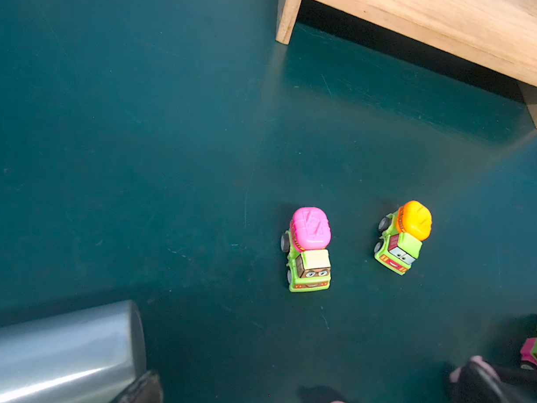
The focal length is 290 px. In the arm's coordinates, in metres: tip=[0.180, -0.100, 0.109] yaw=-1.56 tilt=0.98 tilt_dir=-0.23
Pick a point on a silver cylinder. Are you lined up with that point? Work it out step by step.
Silver cylinder: at (12, 385)
Going straight down, the gripper lands at: (247, 378)
Offset right in the image ≈ -0.100 m
Offset up in the image ≈ 0.000 m
Image right, in the arm's axes = (cos(yaw), sin(yaw)) = (cos(-1.56), sin(-1.56)) = (0.011, -1.000)
Image up, in the arm's axes = (-sin(yaw), cos(yaw)) = (1.000, 0.011)
Move = offset right * image right + offset up * image up = -0.100 * (0.011, -1.000) + 0.000 * (1.000, 0.011) = (-0.001, 0.100) m
New position = tip + move = (0.180, -0.100) + (-0.001, 0.100) = (0.179, 0.000) m
Length of the move = sqrt((-0.001)^2 + 0.100^2) = 0.100 m
Lined up (within 0.02 m)? 0.100 >= 0.02, so no
